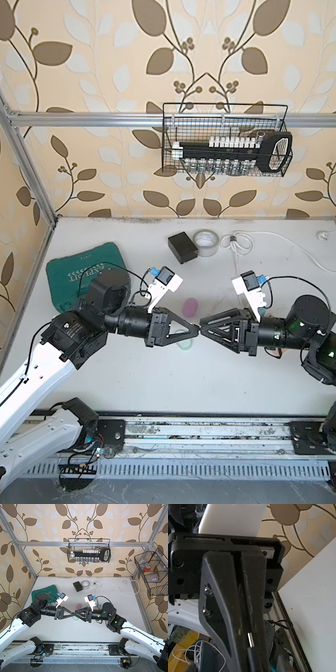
Which is the far one, point (233, 609) or point (181, 571)? -> point (181, 571)
Which is the far one, point (258, 648) or point (230, 527)? -> point (230, 527)
Which is the far one, point (228, 588) or point (308, 587)? -> point (308, 587)
Please verify whether the lens is less than 40 centimetres from point (188, 662). True or false? -> false
What's the as-the-crow-flies distance from point (228, 588) to point (233, 609)? -> Around 1.4 centimetres, point to point.
